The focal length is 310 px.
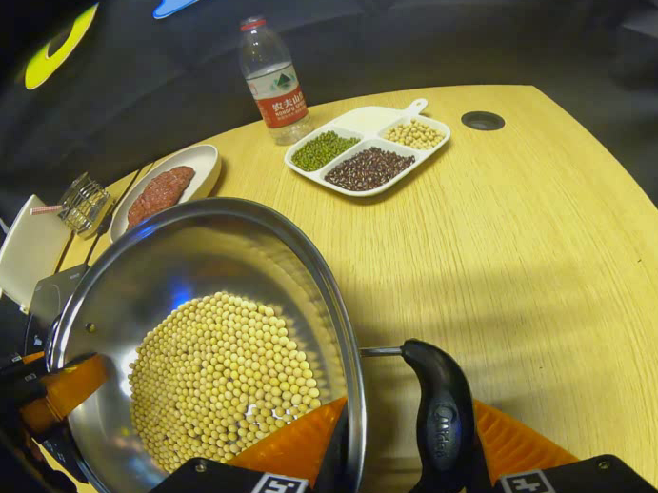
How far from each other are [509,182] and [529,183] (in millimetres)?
20

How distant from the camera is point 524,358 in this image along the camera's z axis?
0.147 metres

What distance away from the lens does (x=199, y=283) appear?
241 mm

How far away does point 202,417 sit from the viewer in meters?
0.176

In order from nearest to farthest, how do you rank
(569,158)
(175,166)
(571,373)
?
(571,373), (569,158), (175,166)

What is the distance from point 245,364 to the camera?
7.66 inches

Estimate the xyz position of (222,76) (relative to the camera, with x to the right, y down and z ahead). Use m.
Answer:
(-0.206, -0.337, 0.439)

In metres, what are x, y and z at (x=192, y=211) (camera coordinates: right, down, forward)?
(-0.101, -0.030, 0.210)

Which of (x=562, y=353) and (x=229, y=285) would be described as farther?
(x=229, y=285)

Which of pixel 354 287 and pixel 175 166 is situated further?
pixel 175 166

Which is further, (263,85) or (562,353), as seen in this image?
(263,85)

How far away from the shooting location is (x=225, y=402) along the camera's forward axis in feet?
0.590

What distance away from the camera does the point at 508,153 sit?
0.884 ft

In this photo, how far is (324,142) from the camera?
36.5cm

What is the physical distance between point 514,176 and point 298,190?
22.3 centimetres

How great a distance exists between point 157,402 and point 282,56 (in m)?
0.421

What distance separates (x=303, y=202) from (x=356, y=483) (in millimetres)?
280

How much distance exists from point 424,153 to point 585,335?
23.0cm

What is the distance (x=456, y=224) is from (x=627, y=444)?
0.760 ft

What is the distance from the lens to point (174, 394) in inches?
7.67

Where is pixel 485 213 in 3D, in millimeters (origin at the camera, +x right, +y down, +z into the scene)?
(127, -34, 228)

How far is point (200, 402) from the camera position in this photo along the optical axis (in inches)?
7.29

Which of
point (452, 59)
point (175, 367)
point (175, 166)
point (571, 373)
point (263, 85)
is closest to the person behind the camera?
point (571, 373)
